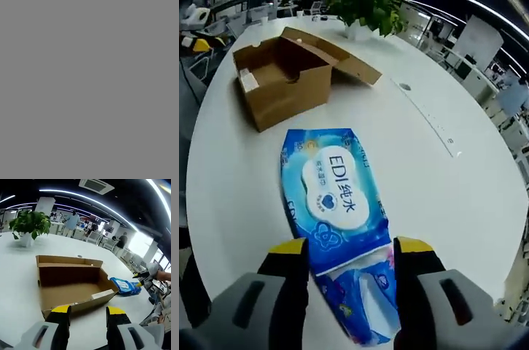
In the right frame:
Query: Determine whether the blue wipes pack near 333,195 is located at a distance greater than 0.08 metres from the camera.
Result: Yep.
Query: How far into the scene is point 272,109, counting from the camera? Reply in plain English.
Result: The camera sees point 272,109 at a depth of 0.210 metres.
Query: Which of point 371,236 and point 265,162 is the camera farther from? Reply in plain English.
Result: Measured from the camera, the farther of point 371,236 and point 265,162 is point 265,162.
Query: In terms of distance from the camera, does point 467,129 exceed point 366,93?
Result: Yep.
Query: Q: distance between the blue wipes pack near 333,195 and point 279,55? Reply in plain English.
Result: From the blue wipes pack near 333,195 to point 279,55 it is 0.469 metres.
